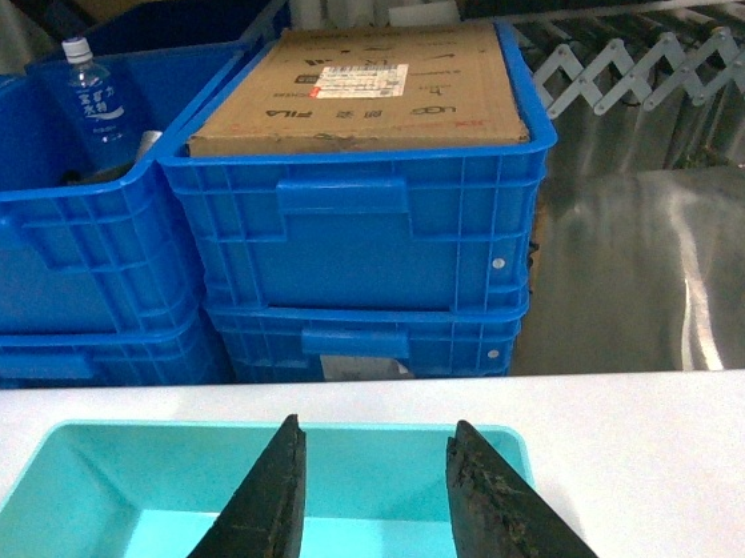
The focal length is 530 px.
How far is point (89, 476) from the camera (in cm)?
38.8
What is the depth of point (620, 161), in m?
1.70
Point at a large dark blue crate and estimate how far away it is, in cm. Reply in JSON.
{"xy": [3, 251], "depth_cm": 46.1}
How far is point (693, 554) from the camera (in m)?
0.36
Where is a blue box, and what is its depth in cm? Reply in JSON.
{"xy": [400, 229], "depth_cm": 44.1}
